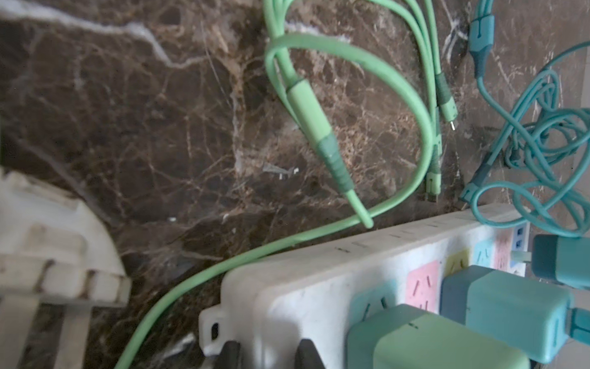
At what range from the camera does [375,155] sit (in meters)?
0.168

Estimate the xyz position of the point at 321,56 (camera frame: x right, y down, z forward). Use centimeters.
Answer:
(1.2, -5.6, 13.5)

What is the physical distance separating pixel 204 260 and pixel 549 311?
15.5cm

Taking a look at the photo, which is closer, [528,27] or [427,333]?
[427,333]

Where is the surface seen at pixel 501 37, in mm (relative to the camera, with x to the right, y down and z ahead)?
(186, -125, 282)

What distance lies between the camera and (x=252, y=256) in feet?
0.370

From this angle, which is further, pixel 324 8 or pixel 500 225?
pixel 500 225

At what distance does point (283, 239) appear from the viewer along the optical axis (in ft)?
0.402

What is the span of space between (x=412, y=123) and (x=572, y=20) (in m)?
0.455

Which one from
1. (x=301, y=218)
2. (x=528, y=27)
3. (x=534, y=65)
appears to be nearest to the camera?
(x=301, y=218)

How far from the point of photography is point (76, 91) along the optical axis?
2.88 inches

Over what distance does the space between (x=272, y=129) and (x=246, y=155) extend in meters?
0.017

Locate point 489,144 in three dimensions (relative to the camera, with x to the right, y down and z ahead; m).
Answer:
(0.181, -0.034, 0.285)

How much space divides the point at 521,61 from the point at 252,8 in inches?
13.28

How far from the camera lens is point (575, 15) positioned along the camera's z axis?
467 millimetres

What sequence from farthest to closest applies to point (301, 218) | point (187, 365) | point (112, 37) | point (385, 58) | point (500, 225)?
point (500, 225)
point (385, 58)
point (301, 218)
point (187, 365)
point (112, 37)

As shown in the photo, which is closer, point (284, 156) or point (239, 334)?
point (239, 334)

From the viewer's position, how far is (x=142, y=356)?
8.8 cm

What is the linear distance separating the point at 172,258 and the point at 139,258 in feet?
0.037

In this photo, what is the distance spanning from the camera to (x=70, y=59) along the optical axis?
7.2 centimetres

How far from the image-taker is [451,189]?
237mm

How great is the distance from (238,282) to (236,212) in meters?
0.027

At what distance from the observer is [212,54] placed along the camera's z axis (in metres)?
0.099
